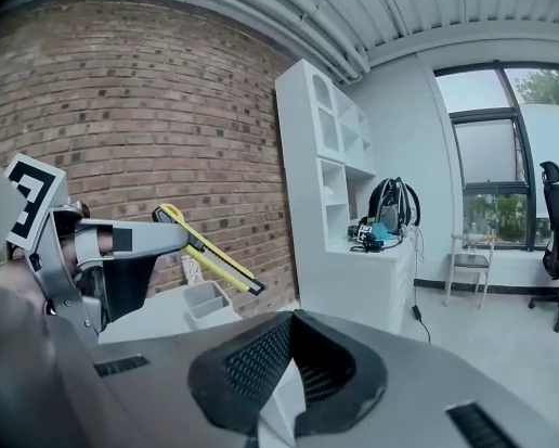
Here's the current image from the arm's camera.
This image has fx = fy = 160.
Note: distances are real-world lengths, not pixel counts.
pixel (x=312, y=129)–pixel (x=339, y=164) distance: 277 millimeters.
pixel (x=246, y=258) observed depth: 870 millimeters.
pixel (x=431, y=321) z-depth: 863 millimeters.
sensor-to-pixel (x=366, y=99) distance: 1542 millimeters.
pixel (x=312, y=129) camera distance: 785 millimeters.
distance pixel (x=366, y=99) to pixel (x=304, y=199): 1752 millimeters.
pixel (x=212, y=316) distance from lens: 307 millimeters.
